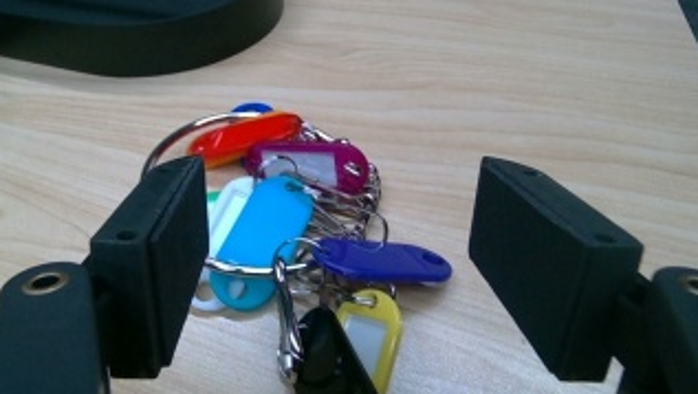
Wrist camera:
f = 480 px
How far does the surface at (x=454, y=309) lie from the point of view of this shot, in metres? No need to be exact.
0.16 metres
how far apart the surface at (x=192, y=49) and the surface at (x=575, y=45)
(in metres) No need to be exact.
0.21 metres
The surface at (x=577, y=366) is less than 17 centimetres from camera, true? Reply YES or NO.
YES
